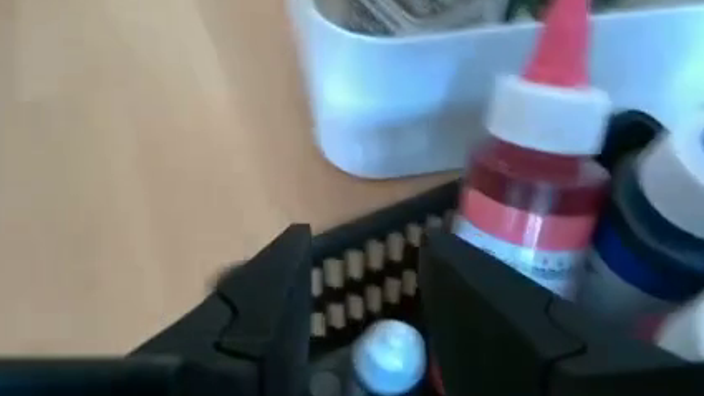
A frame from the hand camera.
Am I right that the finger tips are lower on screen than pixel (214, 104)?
Yes.

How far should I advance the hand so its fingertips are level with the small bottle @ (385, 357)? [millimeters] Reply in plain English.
The along-axis distance from the fingertips to the small bottle @ (385, 357) works out to 20 mm.

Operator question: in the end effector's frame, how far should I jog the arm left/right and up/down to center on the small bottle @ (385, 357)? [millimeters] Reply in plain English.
In the end effector's frame, pointing the fingers straight at the small bottle @ (385, 357) calls for a shift of 7 mm to the right and 44 mm down.

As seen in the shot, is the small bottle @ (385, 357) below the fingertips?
Yes.

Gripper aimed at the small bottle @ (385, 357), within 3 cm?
No.

